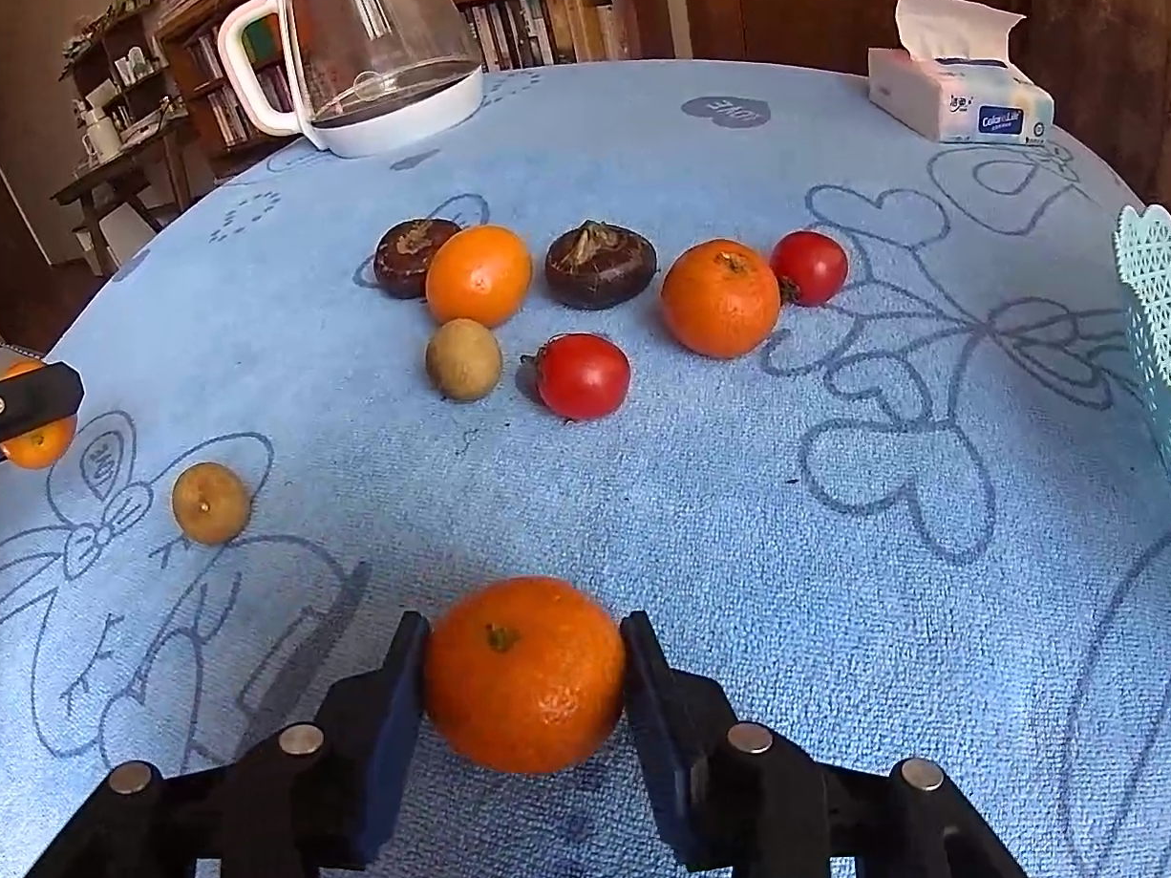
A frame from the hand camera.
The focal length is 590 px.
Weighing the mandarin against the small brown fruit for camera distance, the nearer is the mandarin.
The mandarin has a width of 3.6 centimetres.
